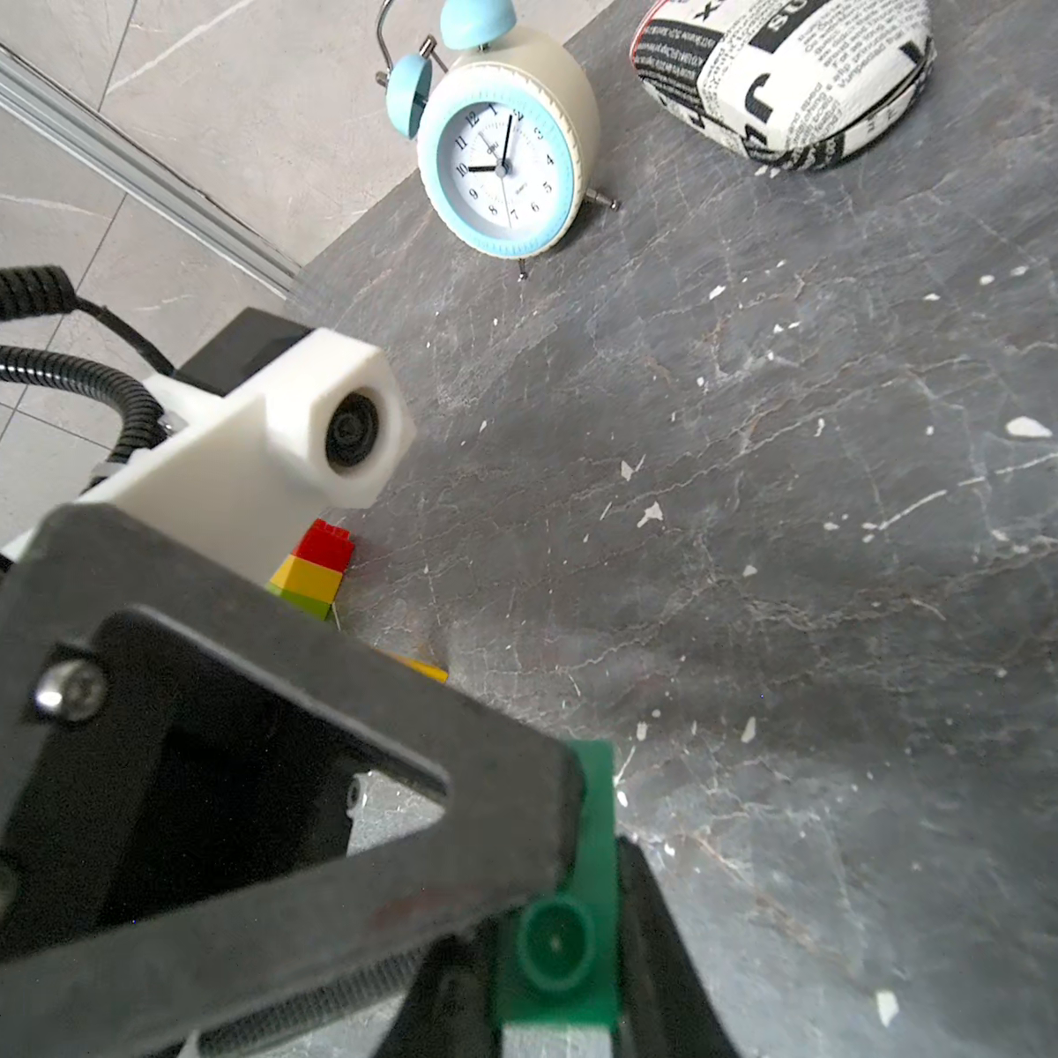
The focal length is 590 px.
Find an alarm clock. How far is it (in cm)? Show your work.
Location: (504, 130)
Edges: (418, 163), (587, 80)
Apparent span = sqrt((587 - 418)^2 + (163 - 80)^2) = 188 px
Physical span ≈ 8.8 cm
Distance from the camera = focal length * physical span / apparent span = 590 * 8.8 / 188 = 27.6 cm
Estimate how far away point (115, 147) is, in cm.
63.8
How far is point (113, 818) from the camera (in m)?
0.073
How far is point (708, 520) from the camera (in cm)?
20.3
